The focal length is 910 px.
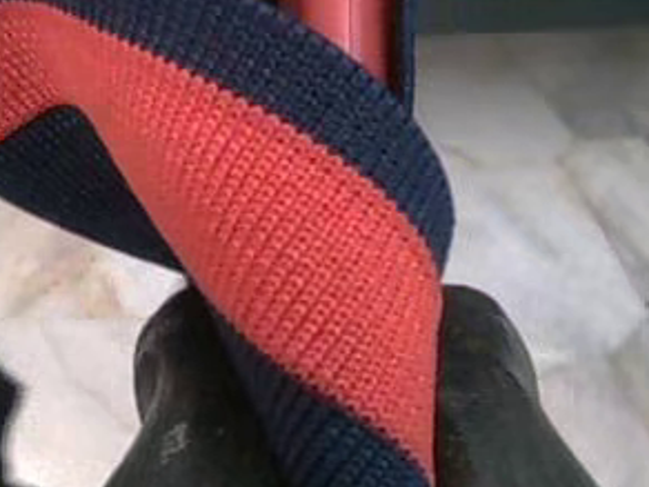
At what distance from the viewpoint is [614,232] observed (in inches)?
43.53

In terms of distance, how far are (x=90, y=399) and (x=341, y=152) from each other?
0.880 meters

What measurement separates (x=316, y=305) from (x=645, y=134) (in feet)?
4.155

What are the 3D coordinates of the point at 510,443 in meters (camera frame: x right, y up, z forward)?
(0.013, -0.014, 0.064)

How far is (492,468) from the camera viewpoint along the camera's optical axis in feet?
0.202

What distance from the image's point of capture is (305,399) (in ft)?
0.188

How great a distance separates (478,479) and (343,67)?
0.094 ft

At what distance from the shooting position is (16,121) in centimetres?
7.6

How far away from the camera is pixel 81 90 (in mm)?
66

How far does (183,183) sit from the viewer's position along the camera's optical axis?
0.194 feet

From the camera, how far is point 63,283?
3.265 ft

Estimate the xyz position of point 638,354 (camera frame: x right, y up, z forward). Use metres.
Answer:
(0.334, -0.120, 0.978)

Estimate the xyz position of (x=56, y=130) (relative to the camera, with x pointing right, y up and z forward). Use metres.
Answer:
(-0.023, 0.010, 0.076)

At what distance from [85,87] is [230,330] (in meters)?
0.021

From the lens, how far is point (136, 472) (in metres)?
0.061

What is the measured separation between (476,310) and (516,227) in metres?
1.039

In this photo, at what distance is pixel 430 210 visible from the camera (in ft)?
0.202
